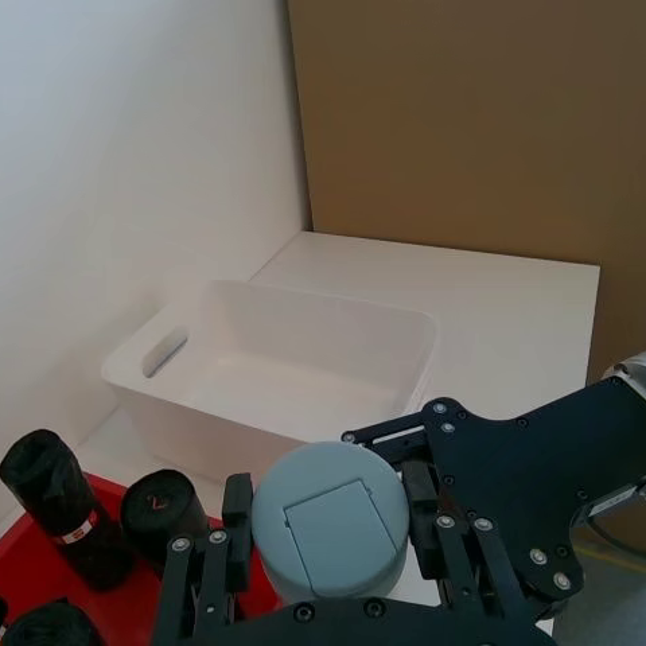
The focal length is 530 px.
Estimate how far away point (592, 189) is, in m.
0.717
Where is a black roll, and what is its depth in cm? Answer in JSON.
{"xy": [39, 470], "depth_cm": 35.4}
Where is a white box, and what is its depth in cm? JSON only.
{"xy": [242, 373], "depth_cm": 65.6}
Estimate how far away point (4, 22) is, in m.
0.446
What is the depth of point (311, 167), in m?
0.911
